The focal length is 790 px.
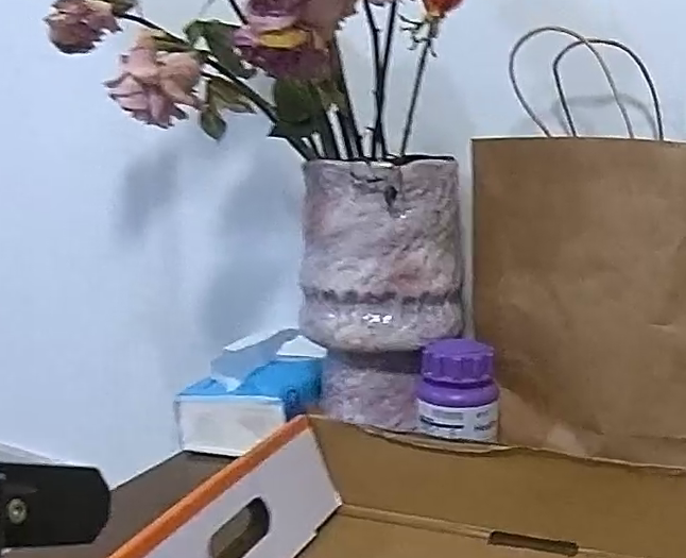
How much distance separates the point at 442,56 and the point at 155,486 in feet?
1.386

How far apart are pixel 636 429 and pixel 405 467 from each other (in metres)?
0.175

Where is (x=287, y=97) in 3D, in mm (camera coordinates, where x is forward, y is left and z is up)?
(613, 47, 144)

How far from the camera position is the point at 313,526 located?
1.623 feet

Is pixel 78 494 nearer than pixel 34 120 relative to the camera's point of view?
Yes

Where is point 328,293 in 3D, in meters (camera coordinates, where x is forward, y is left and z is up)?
(0.605, 0.011, -0.011)

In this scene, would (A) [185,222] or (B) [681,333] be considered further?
(A) [185,222]

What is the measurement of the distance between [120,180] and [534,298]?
1.724 feet

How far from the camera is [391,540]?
49.0cm

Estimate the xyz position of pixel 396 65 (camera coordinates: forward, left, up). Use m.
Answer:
(0.683, -0.040, 0.190)

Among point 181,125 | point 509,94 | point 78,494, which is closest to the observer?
point 78,494

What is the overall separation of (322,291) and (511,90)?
226mm

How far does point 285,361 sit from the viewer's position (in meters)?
0.698

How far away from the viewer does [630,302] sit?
1.746 ft

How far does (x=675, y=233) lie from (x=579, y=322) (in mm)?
97

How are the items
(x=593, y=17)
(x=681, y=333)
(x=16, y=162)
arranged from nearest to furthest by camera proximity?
1. (x=681, y=333)
2. (x=593, y=17)
3. (x=16, y=162)

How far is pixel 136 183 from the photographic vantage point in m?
0.879

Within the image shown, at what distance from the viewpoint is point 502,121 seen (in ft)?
2.115

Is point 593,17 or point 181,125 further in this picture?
point 181,125

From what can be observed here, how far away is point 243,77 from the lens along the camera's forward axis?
648 mm

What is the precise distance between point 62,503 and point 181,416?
0.496 meters

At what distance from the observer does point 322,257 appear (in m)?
0.606

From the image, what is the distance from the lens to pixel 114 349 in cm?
94.0
